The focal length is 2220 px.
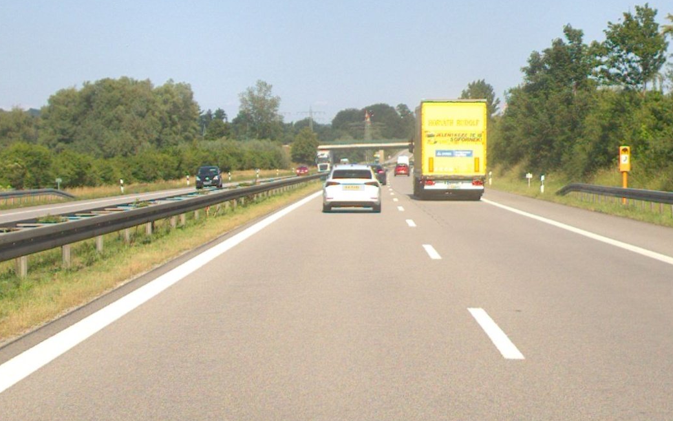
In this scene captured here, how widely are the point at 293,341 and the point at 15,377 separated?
3.64 m

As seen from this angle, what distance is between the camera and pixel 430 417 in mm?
12953

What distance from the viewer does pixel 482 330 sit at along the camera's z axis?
64.1 ft

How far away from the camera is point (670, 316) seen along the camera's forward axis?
21228 millimetres

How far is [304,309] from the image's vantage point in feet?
72.3

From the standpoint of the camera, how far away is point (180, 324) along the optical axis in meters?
19.8

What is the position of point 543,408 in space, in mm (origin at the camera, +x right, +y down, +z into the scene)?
(1259, 1196, 13452)

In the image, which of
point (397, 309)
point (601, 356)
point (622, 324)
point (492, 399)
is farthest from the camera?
point (397, 309)

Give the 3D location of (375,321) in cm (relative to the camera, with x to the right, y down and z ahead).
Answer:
(36, 103, 2070)

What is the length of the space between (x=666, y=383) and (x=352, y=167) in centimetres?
5028

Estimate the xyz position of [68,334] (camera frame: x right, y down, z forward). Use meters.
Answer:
(-2.25, 1.03, 18.68)

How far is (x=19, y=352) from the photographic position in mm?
17031

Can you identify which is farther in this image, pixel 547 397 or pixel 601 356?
pixel 601 356

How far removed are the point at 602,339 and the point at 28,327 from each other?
198 inches

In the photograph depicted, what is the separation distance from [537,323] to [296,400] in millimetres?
6657

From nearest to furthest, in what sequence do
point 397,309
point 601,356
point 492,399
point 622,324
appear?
1. point 492,399
2. point 601,356
3. point 622,324
4. point 397,309

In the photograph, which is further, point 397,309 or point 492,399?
point 397,309

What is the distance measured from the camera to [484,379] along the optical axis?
15231 mm

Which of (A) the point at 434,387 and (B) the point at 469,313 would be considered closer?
(A) the point at 434,387

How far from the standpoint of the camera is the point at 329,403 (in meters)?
13.7

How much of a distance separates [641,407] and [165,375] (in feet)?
11.6

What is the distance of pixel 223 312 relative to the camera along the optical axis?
2173cm

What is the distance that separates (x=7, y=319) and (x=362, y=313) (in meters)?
3.61
